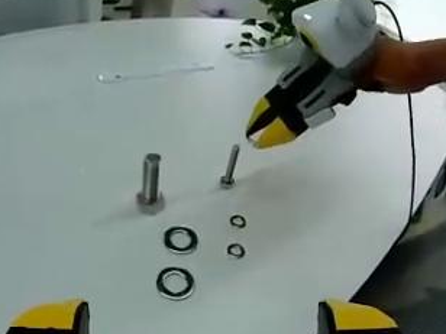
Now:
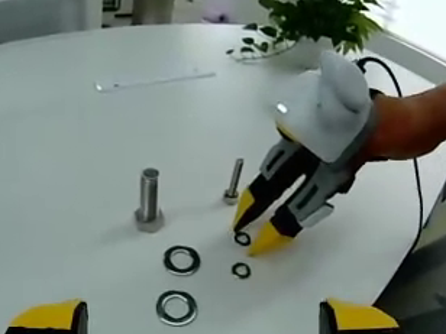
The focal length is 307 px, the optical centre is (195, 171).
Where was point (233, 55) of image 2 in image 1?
[232, 49]
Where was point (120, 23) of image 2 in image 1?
[120, 16]
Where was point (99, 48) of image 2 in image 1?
[100, 40]
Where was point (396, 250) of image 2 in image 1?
[387, 232]
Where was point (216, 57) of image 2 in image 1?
[215, 50]
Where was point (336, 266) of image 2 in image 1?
[326, 250]
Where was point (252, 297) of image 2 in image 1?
[247, 275]
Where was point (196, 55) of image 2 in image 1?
[195, 49]
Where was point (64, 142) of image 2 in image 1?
[68, 130]
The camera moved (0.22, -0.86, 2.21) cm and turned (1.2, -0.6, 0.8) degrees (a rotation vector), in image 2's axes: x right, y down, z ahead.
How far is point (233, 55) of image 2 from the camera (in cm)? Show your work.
Same point in image 1: (232, 49)
Lens distortion: too large to triangulate
Estimated depth ~ 92.9 cm
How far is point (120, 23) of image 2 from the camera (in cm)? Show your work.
Same point in image 1: (120, 16)
Lens distortion: too large to triangulate
Estimated depth ~ 352.5 cm
